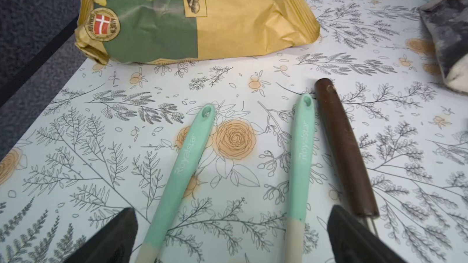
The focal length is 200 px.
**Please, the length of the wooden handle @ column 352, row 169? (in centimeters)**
11

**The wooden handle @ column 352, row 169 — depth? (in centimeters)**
14

